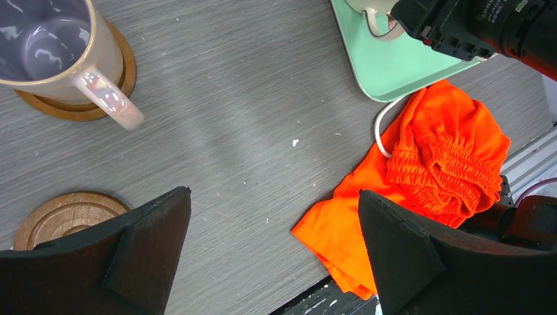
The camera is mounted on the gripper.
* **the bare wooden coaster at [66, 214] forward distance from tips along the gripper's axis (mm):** 55
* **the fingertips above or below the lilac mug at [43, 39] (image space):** below
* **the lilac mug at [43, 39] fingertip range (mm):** 290
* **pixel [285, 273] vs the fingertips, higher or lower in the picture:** lower
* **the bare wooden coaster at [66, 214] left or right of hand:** left
